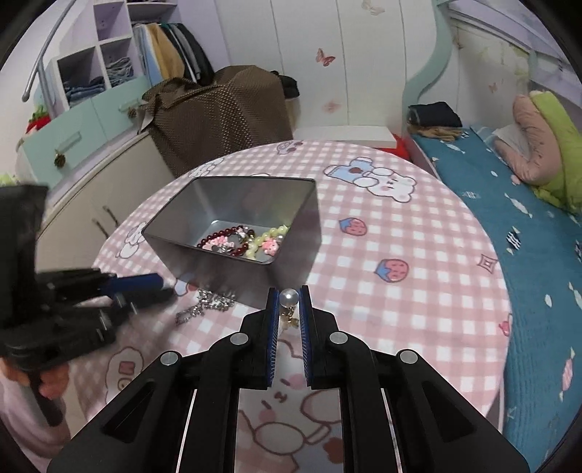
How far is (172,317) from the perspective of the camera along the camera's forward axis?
0.624 feet

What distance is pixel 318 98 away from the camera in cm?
127.1

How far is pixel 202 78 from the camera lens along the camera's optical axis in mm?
1059

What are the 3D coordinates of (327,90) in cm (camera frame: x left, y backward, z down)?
(-26.2, -121.7, -99.0)

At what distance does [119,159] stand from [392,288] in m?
0.997

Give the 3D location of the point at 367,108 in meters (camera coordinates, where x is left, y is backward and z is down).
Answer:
(-0.541, -1.244, -0.895)

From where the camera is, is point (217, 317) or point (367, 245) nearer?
point (217, 317)

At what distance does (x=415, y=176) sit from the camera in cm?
28.0

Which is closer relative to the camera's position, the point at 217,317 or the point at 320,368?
the point at 320,368

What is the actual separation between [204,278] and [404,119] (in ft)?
5.127

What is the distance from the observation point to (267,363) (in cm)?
7.1

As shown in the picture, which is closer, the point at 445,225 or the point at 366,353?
the point at 366,353

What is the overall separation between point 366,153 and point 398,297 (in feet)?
0.889

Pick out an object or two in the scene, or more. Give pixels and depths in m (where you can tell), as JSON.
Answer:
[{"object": "grey metal tin", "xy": [291, 226], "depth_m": 0.145}, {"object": "pale yellow bead bracelet", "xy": [266, 237]}, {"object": "pearl earring", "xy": [288, 297], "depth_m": 0.130}, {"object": "blue sheet", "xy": [527, 237]}, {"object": "round table", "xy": [400, 237], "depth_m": 0.210}, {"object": "dark red bead bracelet", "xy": [215, 238]}]

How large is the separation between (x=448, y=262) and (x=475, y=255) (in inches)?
1.56

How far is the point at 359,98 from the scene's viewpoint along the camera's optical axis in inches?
47.44

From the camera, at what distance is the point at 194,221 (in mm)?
249

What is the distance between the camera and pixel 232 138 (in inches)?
30.86
